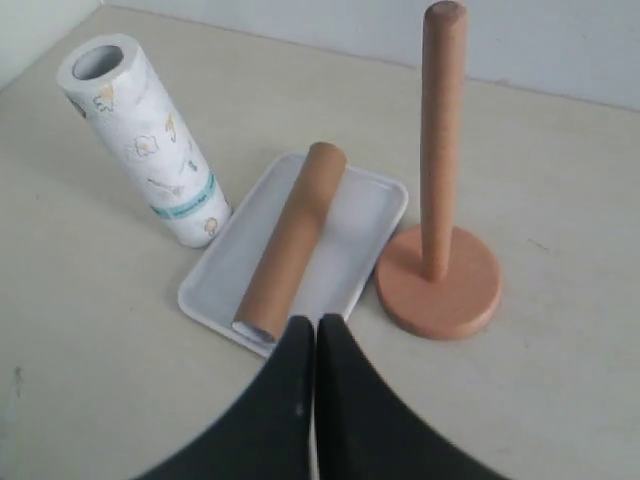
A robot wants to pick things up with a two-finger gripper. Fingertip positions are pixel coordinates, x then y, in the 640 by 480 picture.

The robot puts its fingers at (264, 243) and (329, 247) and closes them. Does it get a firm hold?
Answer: Yes

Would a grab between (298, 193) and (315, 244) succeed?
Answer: No

